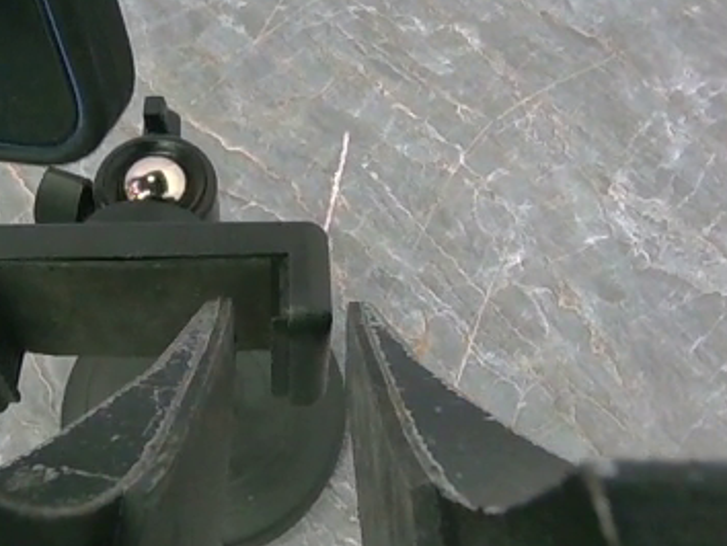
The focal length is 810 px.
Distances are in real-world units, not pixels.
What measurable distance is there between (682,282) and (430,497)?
1.117 ft

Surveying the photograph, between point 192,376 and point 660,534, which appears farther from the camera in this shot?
point 192,376

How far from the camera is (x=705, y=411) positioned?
1.155 feet

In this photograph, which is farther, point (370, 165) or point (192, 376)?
point (370, 165)

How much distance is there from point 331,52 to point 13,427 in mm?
240

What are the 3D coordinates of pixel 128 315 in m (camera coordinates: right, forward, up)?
(-0.049, 0.165, -0.009)

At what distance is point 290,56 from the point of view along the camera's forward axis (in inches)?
16.31

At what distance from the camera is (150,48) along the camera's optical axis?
408 mm

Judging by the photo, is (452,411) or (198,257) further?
(198,257)

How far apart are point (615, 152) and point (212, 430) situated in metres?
0.34

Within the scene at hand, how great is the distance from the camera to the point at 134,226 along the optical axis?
15.8 centimetres

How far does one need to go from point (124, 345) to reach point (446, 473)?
4.39 inches

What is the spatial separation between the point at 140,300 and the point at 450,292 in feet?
0.71

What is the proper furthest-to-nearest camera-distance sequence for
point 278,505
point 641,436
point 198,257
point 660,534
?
point 641,436 → point 278,505 → point 198,257 → point 660,534

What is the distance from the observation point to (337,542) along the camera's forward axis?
0.31 metres

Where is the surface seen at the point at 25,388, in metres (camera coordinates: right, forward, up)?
(-0.139, 0.324, -0.048)

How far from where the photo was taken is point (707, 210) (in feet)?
1.30

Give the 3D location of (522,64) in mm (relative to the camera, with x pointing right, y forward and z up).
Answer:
(84, 428, 111)

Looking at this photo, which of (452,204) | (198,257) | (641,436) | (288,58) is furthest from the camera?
(288,58)

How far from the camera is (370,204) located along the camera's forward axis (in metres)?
0.38

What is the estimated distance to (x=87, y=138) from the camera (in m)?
0.10

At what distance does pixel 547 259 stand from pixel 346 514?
14.7cm

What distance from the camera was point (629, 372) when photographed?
1.167ft
